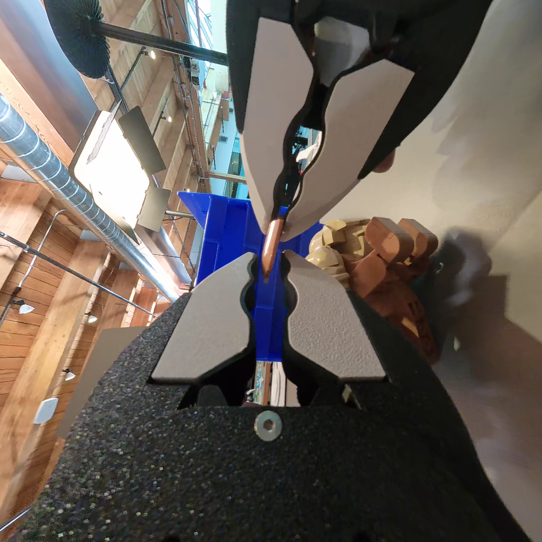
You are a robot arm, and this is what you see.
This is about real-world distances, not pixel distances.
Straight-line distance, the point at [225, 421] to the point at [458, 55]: 13.8 cm.
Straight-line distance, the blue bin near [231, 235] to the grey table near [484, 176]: 24.6 cm.
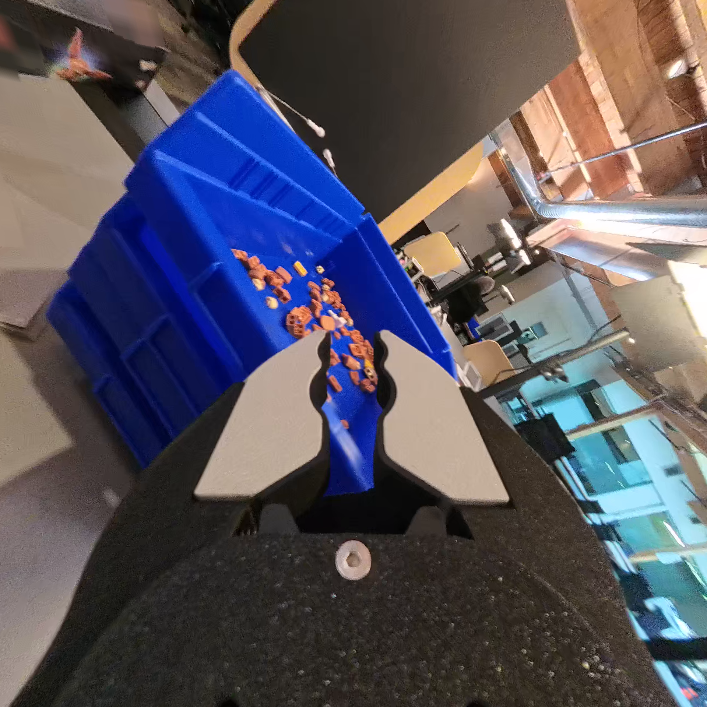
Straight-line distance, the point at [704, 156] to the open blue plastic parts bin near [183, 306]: 493.7 cm.
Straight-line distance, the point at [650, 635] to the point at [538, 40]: 545.9 cm.
